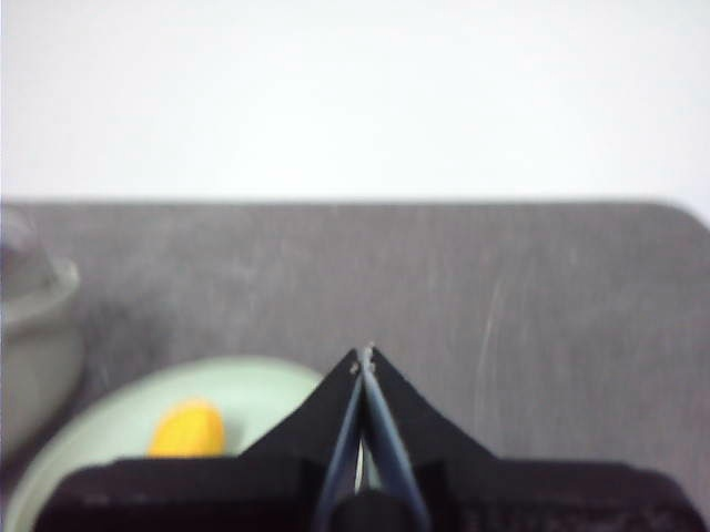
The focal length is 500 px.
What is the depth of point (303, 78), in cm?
75.8
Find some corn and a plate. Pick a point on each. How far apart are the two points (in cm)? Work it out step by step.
Corn: at (190, 429), depth ≈ 31.5 cm
Plate: at (100, 443), depth ≈ 34.5 cm
Difference across the image ≈ 7.4 cm
Depth difference = 34.5 - 31.5 = 3.0 cm
Distance = √(difference across the image² + depth difference²) = √(7.4² + 3.0²) = 8.0 cm
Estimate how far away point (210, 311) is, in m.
0.53
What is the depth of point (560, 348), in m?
0.44
